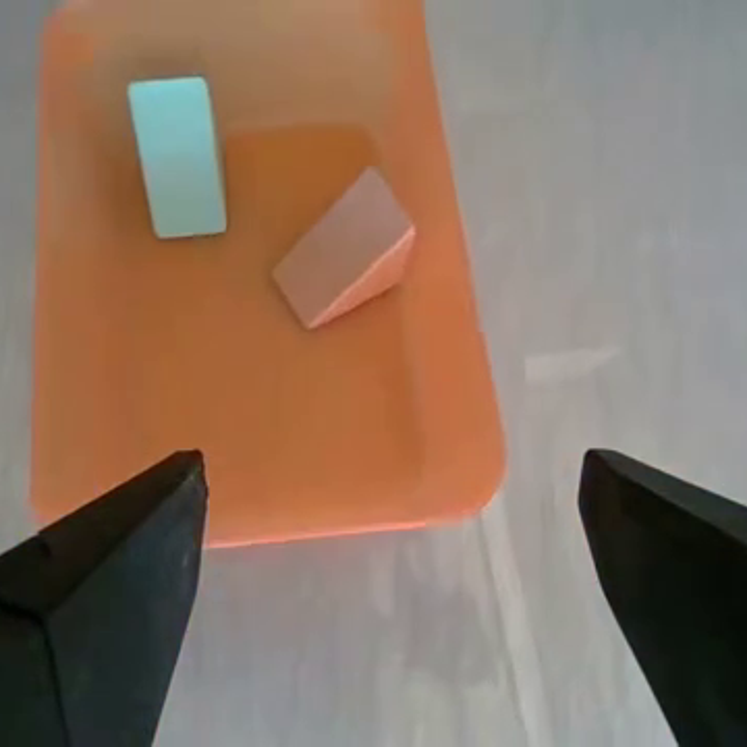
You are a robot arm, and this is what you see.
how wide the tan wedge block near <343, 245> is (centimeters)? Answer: 3.7
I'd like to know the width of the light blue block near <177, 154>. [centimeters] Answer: 2.9
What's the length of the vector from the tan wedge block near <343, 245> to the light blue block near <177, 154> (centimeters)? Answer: 7.2
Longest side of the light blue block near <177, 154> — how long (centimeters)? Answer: 5.7
